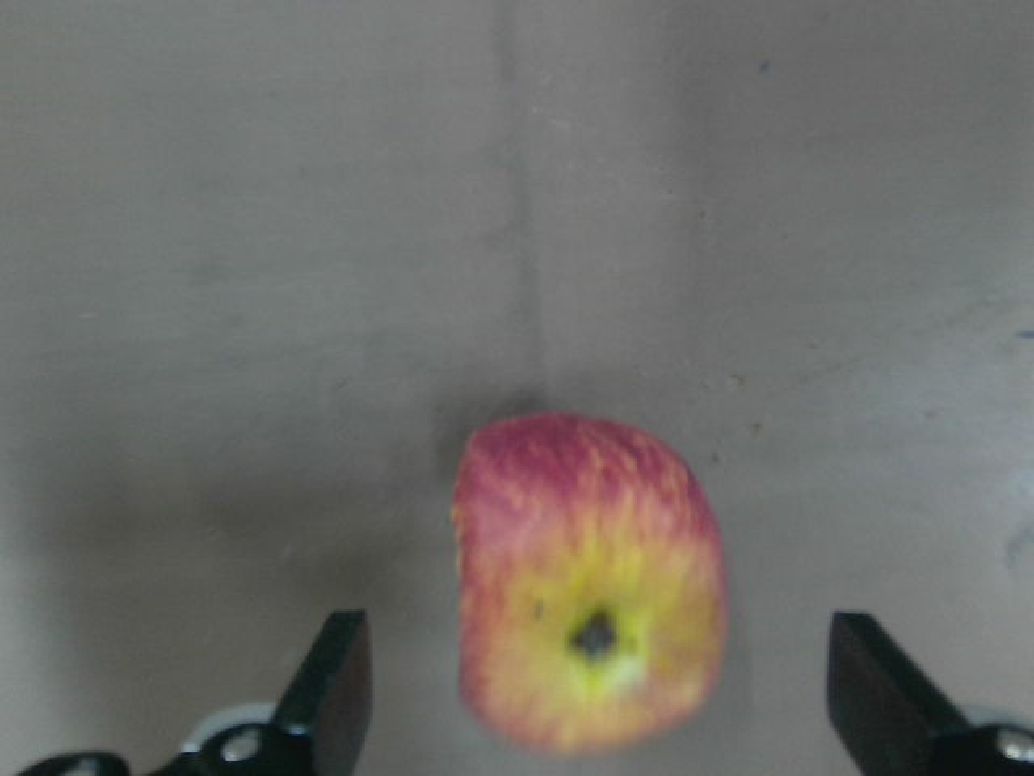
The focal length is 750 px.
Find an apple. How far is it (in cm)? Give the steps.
Pixel: (593, 566)
Edge pixels: (461, 589), (722, 576)
Size in pixels = sqrt((722 - 461)^2 + (589 - 576)^2) = 261 px
True size ≈ 6.6 cm
Distance = focal length * true size / size in pixels = 750 * 6.6 / 261 = 19.0 cm
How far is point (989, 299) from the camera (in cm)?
23.4
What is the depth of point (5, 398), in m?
0.211
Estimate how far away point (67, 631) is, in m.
0.224
